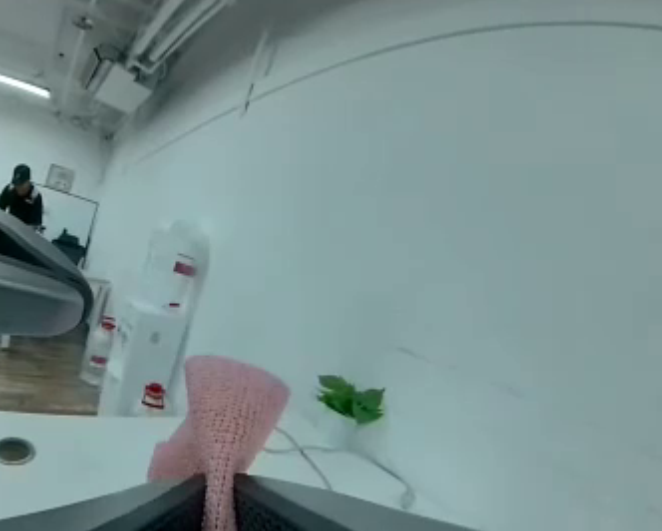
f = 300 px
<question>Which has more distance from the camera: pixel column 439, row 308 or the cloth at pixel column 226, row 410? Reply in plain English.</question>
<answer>The more distant is pixel column 439, row 308.</answer>
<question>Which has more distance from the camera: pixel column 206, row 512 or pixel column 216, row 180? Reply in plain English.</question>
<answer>The more distant is pixel column 216, row 180.</answer>
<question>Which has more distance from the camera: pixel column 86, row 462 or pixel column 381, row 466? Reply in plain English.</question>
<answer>The more distant is pixel column 381, row 466.</answer>
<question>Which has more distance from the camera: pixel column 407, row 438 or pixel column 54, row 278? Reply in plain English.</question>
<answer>The more distant is pixel column 407, row 438.</answer>
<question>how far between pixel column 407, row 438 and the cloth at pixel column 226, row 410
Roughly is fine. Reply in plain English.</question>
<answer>It's about 79 centimetres.</answer>
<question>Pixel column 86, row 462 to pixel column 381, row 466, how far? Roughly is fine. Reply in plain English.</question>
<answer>Looks like 71 centimetres.</answer>
